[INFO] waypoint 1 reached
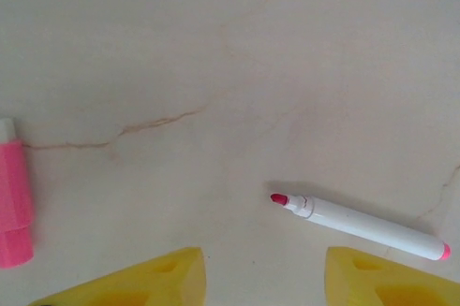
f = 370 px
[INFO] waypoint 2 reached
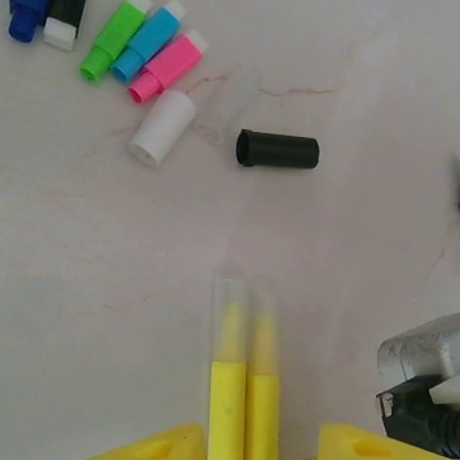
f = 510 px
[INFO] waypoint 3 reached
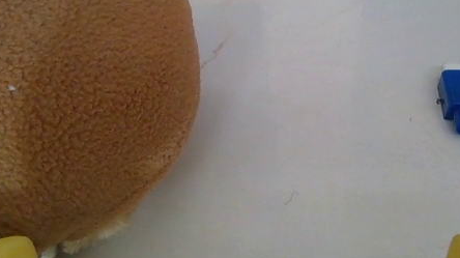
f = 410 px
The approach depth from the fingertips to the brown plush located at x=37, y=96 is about 1.3 inches.
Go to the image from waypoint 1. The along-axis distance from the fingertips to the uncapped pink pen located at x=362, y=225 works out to 2.0 inches.
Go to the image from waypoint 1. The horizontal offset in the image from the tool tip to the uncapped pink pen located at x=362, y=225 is 1.6 inches to the right.
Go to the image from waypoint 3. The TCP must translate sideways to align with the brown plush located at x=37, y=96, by 2.2 inches to the left.
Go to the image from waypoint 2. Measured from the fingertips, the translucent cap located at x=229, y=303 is 5.4 inches away.
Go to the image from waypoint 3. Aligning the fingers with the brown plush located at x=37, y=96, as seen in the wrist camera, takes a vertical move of 1.0 inches up.
